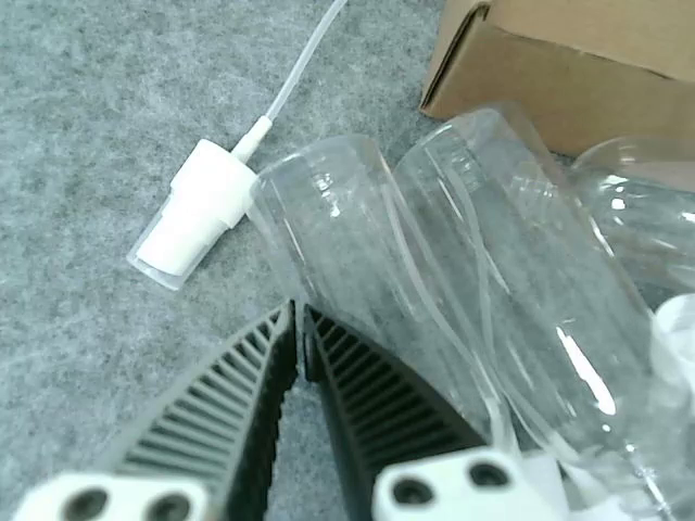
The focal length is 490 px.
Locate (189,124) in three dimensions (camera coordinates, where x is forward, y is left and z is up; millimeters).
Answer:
(174, 55, 50)

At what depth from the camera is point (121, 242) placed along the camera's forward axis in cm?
16.5

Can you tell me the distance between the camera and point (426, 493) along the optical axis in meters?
0.076

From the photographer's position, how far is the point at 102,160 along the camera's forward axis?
170 millimetres

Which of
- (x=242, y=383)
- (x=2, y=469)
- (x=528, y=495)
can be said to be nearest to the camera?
(x=528, y=495)

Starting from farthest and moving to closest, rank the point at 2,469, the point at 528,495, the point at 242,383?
the point at 2,469, the point at 242,383, the point at 528,495

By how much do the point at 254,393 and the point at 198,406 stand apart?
0.42 inches

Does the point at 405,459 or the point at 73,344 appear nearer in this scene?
the point at 405,459

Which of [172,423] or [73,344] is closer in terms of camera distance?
[172,423]

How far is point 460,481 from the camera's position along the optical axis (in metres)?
0.076

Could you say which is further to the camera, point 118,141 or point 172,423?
point 118,141

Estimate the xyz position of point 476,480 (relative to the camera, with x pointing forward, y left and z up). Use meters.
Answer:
(0.079, -0.021, -0.034)

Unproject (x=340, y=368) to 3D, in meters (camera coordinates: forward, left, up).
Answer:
(0.107, 0.001, -0.022)

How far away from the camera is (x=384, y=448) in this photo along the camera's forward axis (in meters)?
0.085

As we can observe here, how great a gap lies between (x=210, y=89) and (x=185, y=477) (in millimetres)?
140

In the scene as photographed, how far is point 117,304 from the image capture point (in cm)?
16.2

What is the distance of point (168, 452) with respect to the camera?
0.272 ft

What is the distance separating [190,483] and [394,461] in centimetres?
3.3

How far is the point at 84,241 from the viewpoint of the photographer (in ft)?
0.541

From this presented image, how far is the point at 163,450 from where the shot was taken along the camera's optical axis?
8.3 cm

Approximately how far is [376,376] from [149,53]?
0.483 feet

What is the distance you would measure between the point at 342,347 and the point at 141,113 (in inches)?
4.65

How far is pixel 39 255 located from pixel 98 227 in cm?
2.1
